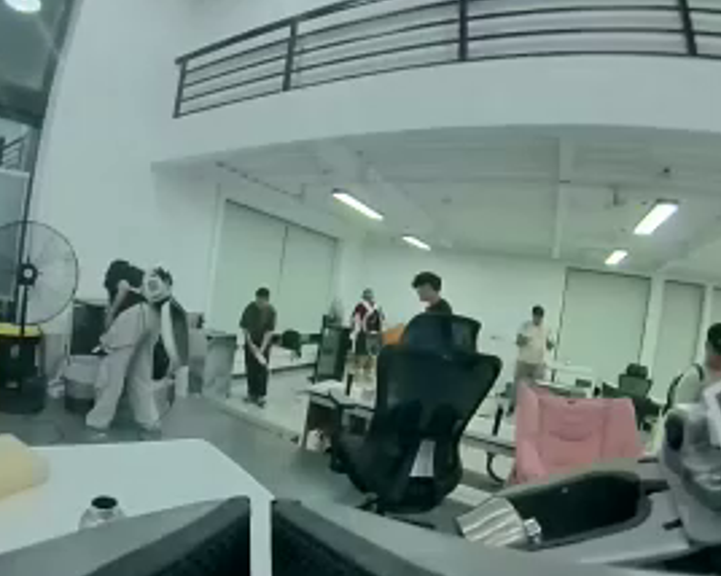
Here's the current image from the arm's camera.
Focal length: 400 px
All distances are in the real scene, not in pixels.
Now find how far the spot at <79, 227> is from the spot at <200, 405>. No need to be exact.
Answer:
2.0m
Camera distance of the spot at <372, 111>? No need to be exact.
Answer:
I'd estimate 2.8m.
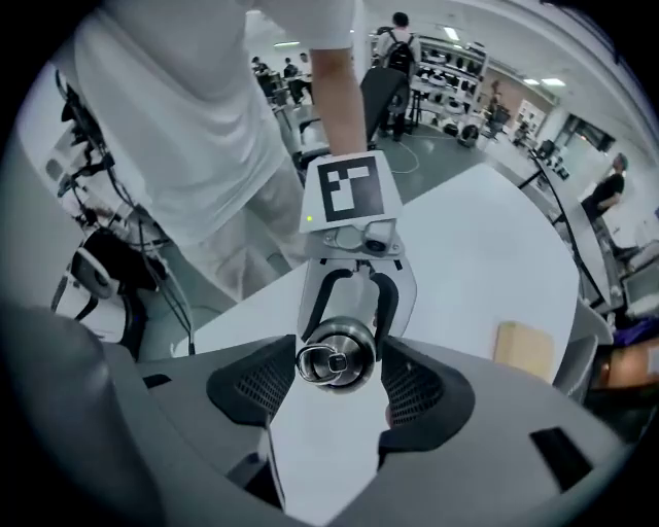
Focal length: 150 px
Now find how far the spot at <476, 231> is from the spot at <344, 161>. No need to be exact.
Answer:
0.4m
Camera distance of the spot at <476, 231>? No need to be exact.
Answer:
I'd estimate 0.3m.
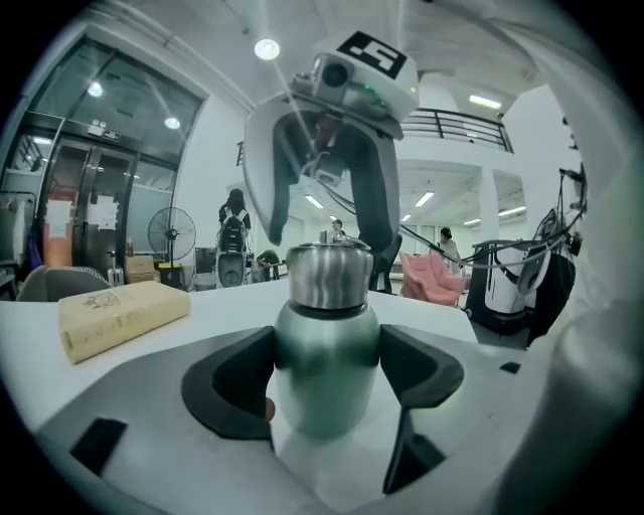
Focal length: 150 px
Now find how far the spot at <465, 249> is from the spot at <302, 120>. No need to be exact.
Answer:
6.2m
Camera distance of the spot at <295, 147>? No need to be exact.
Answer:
I'd estimate 0.1m.
